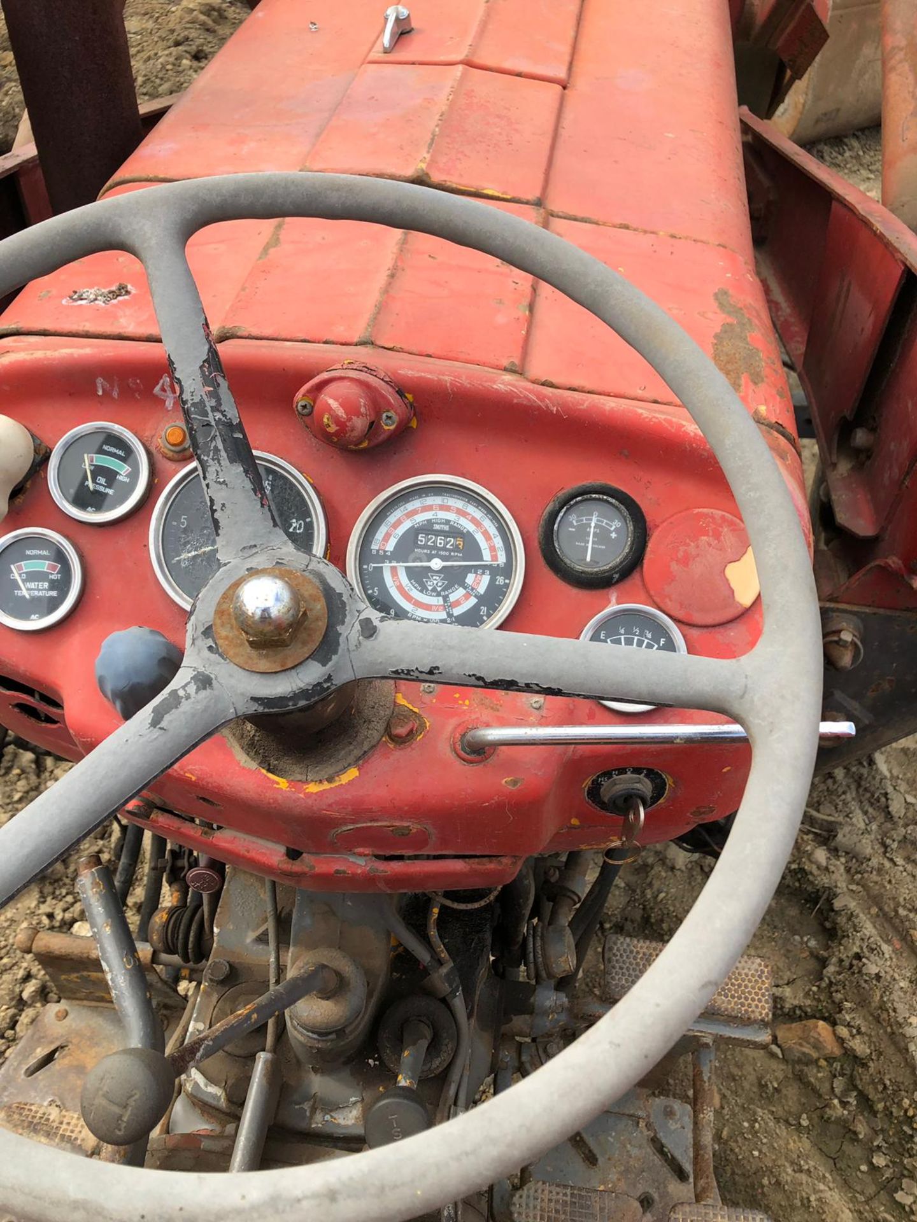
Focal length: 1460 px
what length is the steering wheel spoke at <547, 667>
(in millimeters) Approx. 173 mm
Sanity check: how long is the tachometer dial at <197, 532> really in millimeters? Approx. 101 mm
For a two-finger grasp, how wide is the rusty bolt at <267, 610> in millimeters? Approx. 33 mm
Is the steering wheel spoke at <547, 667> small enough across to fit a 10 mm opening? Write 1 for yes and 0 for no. 0
